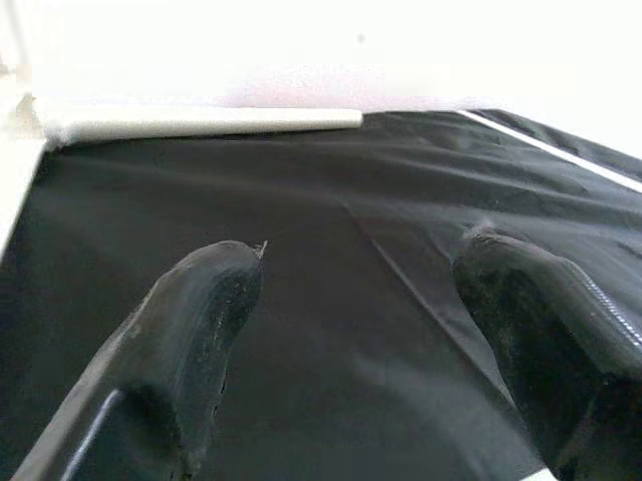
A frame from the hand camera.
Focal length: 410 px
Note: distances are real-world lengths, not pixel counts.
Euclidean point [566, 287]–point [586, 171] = 22.8 inches.
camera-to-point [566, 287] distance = 2.6 inches.
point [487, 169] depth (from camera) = 20.2 inches.
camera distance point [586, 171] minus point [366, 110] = -6.4 inches.
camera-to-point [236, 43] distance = 22.4 inches.
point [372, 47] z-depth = 26.1 inches.
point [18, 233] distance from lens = 11.4 inches.
